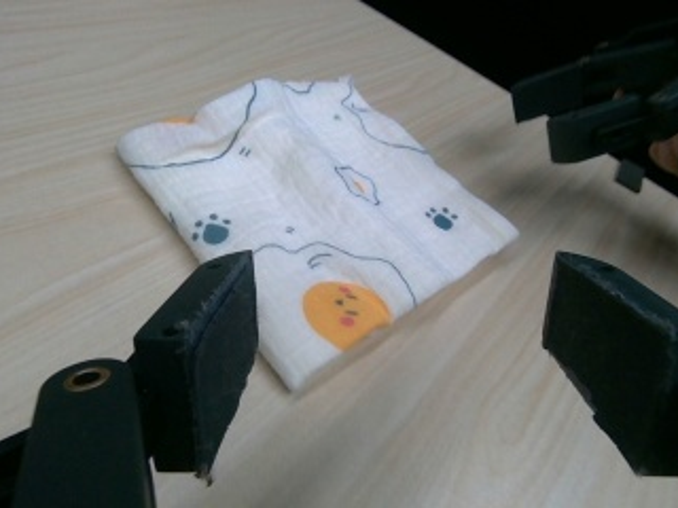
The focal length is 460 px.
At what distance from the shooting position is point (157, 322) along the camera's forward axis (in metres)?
0.072

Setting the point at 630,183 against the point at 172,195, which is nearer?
the point at 172,195

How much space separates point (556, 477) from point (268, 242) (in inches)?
5.66

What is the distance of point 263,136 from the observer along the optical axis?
227 millimetres

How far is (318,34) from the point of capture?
37.6 centimetres

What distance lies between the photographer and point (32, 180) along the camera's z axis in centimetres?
19.9

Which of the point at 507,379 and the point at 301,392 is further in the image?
the point at 507,379

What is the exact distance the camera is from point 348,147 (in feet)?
0.833

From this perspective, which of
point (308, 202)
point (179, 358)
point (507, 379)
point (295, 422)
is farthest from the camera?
point (308, 202)

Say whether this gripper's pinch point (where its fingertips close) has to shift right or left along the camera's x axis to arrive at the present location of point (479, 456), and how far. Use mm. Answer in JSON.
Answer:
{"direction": "right", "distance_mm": 37}

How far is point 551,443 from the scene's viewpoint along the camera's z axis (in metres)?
0.177

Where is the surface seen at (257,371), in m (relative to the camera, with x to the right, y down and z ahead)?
(-0.029, 0.042, 0.167)

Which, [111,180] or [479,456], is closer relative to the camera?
[479,456]

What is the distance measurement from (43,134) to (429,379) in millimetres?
206

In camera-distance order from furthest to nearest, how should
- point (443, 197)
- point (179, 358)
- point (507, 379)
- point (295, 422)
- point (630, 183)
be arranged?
point (630, 183) → point (443, 197) → point (507, 379) → point (295, 422) → point (179, 358)

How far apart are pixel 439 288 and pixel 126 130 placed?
6.85 inches

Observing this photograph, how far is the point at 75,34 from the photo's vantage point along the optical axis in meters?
0.283

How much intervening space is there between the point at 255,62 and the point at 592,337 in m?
0.297

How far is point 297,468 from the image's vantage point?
148 millimetres

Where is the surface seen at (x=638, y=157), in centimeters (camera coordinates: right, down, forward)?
(25.8, -8.3, 38.0)

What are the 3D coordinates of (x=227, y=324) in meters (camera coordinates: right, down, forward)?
(-0.020, 0.013, 0.083)

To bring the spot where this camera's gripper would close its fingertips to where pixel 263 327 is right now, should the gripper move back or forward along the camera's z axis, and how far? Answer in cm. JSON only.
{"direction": "forward", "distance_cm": 5.5}

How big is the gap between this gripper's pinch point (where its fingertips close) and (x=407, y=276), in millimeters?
85

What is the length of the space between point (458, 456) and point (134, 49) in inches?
11.43

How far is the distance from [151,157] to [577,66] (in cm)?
23.5

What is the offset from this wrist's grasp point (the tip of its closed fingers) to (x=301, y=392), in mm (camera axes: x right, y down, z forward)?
(-29, 42, 53)

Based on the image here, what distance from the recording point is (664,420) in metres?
0.067
